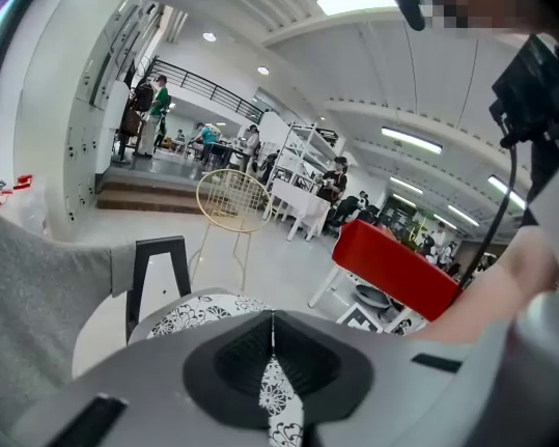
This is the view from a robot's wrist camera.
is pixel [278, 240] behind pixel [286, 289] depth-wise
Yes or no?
yes

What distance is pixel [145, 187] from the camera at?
Estimated at 1.54 metres.

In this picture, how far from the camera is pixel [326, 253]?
Looks like 2.46 metres.

